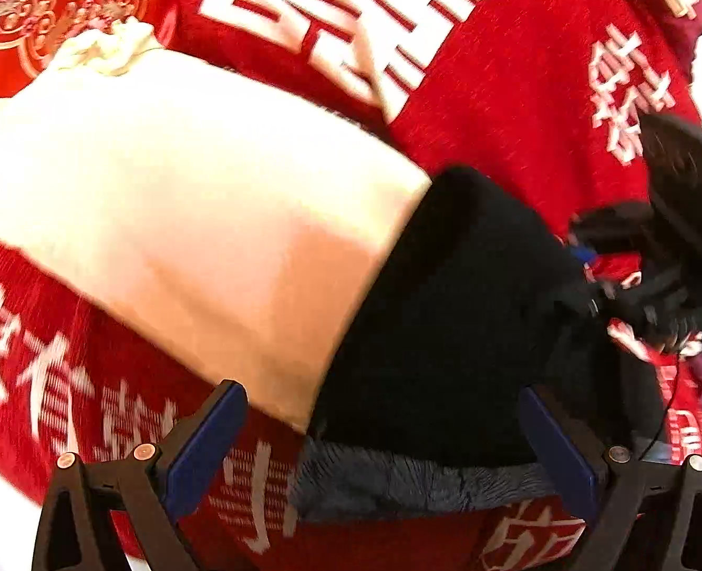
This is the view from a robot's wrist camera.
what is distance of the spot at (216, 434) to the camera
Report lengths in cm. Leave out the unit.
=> 9
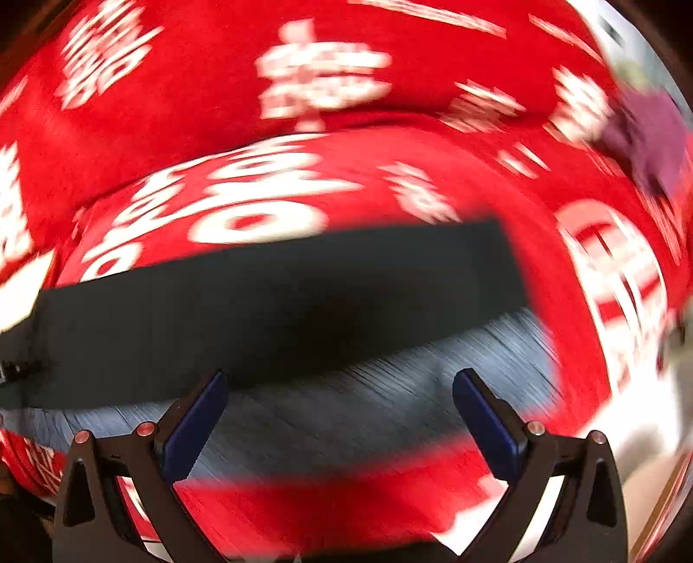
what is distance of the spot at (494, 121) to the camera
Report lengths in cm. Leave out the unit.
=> 40
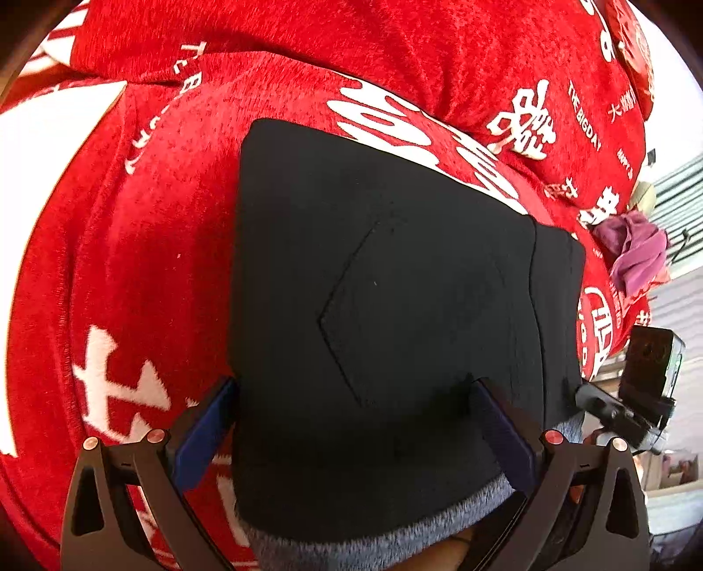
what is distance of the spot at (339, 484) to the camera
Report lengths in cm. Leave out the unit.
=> 9
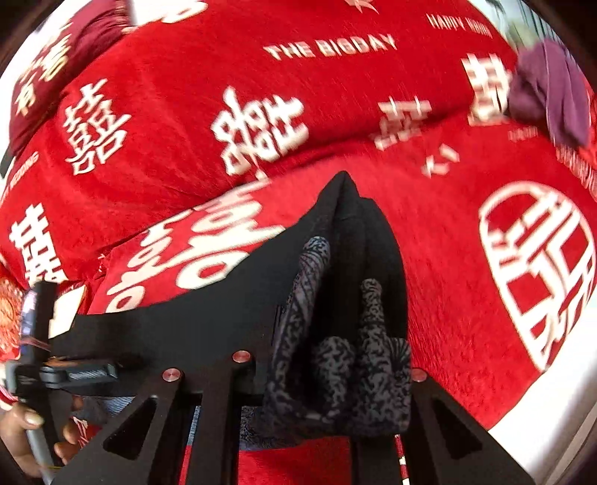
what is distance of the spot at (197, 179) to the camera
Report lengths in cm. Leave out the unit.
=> 43
